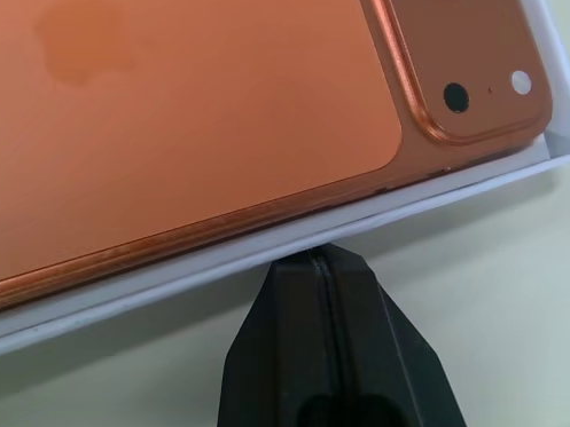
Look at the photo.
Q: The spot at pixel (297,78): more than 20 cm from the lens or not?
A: no
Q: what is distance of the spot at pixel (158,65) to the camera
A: 8.1 cm
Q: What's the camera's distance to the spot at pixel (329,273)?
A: 7.5 cm
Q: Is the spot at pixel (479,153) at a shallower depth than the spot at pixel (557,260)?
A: yes
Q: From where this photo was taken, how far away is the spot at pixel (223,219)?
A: 7.8 cm
